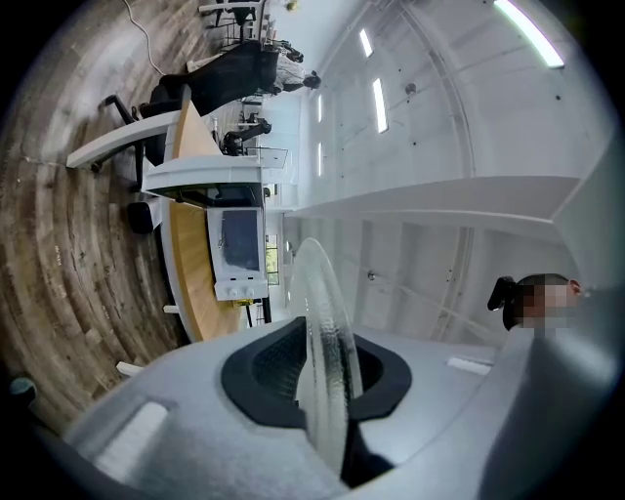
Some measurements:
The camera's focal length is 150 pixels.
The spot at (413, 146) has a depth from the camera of 2.126 m.
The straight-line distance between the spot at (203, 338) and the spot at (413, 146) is 3.642 m.
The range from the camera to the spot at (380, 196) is 1.427 m.
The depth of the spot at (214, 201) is 0.465 m.
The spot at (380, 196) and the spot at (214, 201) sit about 1.489 m from each other.
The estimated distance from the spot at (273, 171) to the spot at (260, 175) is 5.713 m.
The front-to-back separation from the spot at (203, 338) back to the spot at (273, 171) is 4.658 m.
